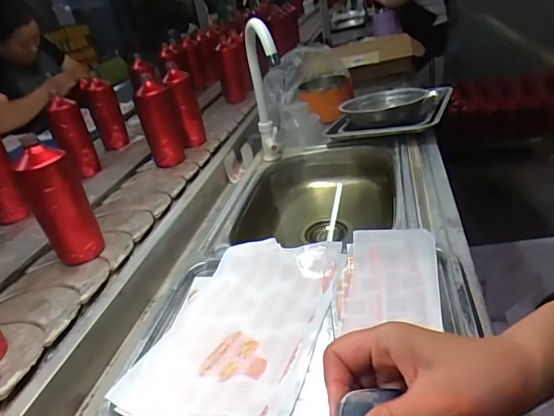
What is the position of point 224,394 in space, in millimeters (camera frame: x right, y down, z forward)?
(-53, 192, 436)

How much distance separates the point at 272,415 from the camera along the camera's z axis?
405mm

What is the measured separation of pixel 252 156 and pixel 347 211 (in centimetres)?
27.1

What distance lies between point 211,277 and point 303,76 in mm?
785

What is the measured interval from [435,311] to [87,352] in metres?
0.417

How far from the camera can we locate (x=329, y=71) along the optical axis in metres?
1.265

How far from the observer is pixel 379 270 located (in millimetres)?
557

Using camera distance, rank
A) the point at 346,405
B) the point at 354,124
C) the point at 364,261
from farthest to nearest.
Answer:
the point at 354,124 > the point at 364,261 > the point at 346,405

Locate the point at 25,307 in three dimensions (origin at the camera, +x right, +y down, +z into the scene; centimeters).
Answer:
(-37.0, 14.7, 62.5)

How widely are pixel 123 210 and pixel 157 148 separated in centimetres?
22.0

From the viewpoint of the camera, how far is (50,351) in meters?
0.532

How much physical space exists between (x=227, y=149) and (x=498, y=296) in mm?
882

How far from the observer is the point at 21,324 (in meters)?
0.593

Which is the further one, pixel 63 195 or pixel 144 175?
pixel 144 175

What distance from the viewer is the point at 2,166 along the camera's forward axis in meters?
0.844

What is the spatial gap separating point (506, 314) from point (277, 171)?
81.2 centimetres

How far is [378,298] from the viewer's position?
0.499 meters

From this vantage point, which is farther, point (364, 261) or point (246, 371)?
point (364, 261)

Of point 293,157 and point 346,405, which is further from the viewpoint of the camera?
point 293,157

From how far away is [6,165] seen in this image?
2.789 ft

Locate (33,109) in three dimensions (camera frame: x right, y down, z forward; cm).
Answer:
(-92.2, -37.3, 160.6)

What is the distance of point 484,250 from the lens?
3.947 feet

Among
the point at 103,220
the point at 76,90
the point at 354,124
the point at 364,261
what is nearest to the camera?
the point at 364,261
